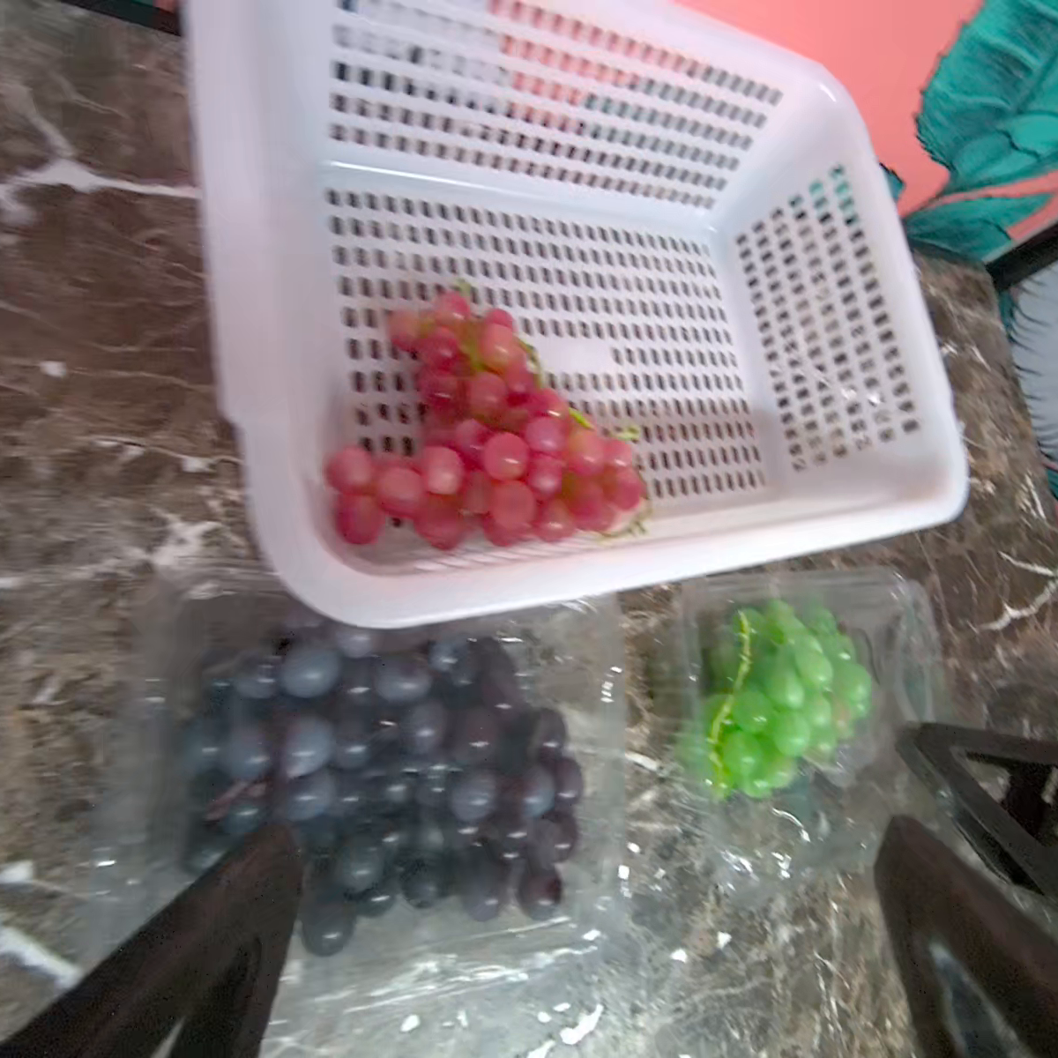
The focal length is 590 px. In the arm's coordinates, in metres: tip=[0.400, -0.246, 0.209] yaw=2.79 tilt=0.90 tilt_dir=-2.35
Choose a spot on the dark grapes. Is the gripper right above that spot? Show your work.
Dark grapes: at (383, 759)
Spot straight below the gripper: (406, 784)
Gap right in the image ≈ -0.009 m
Gap up in the image ≈ 0.007 m
Image right, in the arm's axes = (cos(yaw), sin(yaw)) = (cos(2.79), sin(2.79)) = (-0.939, 0.344)
Image up, in the arm's axes = (-sin(yaw), cos(yaw)) = (-0.344, -0.939)
Move = gap right · image right + gap up · image up = -0.009 · (-0.939, 0.344) + 0.007 · (-0.344, -0.939) = (0.006, -0.010) m
Target = tip + move = (0.400, -0.246) + (0.006, -0.010) = (0.406, -0.256) m
Length of the move = √(0.006² + (-0.010)²) = 0.012 m
Lined up (within 0.02 m)? 0.012 < 0.02, so yes
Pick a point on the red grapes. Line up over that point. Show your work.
Red grapes: at (492, 439)
Spot straight below the gripper: (406, 784)
Gap right in the image ≈ 0.020 m
Gap up in the image ≈ 0.121 m
Image right, in the arm's axes = (cos(yaw), sin(yaw)) = (cos(2.79), sin(2.79)) = (-0.939, 0.344)
Image up, in the arm's axes = (-sin(yaw), cos(yaw)) = (-0.344, -0.939)
Move = gap right · image right + gap up · image up = 0.020 · (-0.939, 0.344) + 0.121 · (-0.344, -0.939) = (-0.060, -0.107) m
Target = tip + move = (0.400, -0.246) + (-0.060, -0.107) = (0.340, -0.353) m
Length of the move = √((-0.060)² + (-0.107)²) = 0.123 m
Lined up before moving (within 0.02 m)? 0.123 ≥ 0.02, so no
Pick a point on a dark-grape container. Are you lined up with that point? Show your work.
Dark-grape container: at (604, 697)
Spot straight below the gripper: (406, 784)
Gap right in the image ≈ 0.112 m
Gap up in the image ≈ 0.031 m
Image right, in the arm's axes = (cos(yaw), sin(yaw)) = (cos(2.79), sin(2.79)) = (-0.939, 0.344)
Image up, in the arm's axes = (-sin(yaw), cos(yaw)) = (-0.344, -0.939)
Move = gap right · image right + gap up · image up = 0.112 · (-0.939, 0.344) + 0.031 · (-0.344, -0.939) = (-0.116, 0.009) m
Target = tip + move = (0.400, -0.246) + (-0.116, 0.009) = (0.284, -0.237) m
Length of the move = √((-0.116)² + 0.009²) = 0.116 m
Lined up (within 0.02 m)? 0.116 ≥ 0.02, so no
